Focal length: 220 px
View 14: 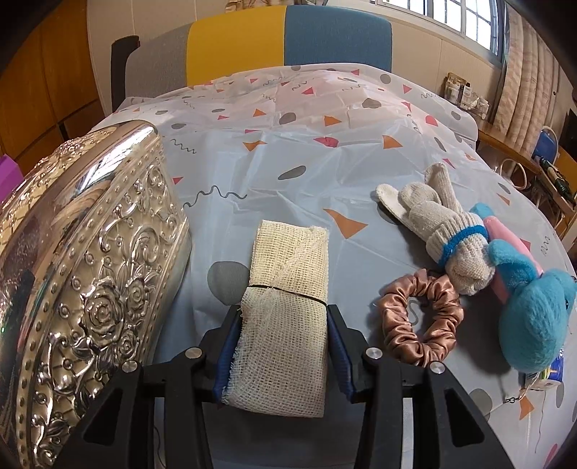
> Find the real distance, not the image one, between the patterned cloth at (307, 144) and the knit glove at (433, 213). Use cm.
about 16.6 cm
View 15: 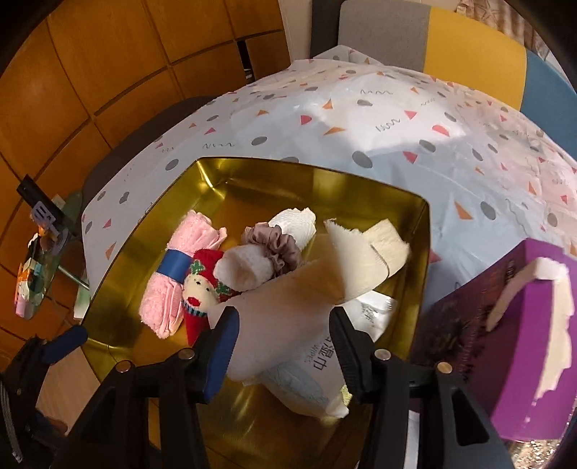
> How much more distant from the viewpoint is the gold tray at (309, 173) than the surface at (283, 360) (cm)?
about 8.2 cm
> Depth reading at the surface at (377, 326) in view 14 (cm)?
about 11.4 cm
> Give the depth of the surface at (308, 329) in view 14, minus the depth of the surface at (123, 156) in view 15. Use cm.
-39.5 cm
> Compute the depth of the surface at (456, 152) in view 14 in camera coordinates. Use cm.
about 27.2 cm
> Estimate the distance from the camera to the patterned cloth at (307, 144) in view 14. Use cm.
about 23.8 cm
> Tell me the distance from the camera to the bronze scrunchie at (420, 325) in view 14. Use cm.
about 11.2 cm
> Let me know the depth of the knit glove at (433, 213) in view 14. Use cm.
about 13.1 cm
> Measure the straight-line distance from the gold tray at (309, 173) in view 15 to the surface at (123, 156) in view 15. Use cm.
about 61.4 cm
